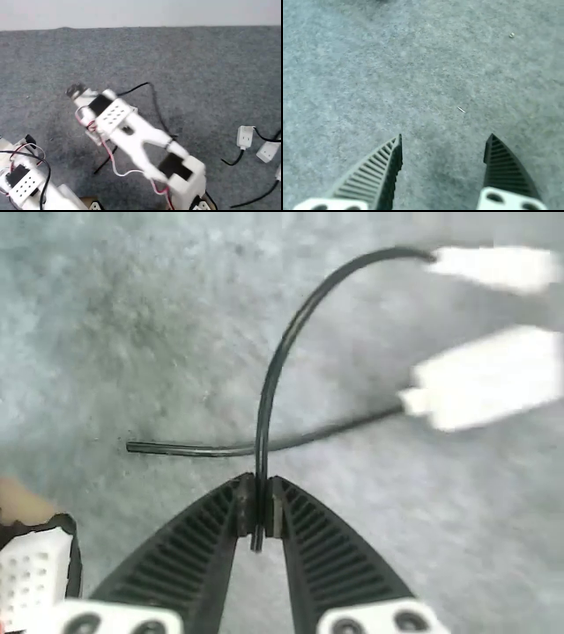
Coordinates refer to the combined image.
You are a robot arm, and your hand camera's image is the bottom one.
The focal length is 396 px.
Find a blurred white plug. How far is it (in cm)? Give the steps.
Location: (498, 267)
Edge pixels: (493, 288), (495, 247)
Size in the image = √((495 - 493)² + (288 - 247)²) = 41 px
True size ≈ 1.5 cm
Depth = focal length × true size / size in the image = 396 × 1.5 / 41 = 14.5 cm
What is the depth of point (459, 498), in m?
0.199
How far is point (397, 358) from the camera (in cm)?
17.0
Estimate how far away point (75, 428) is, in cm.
18.5
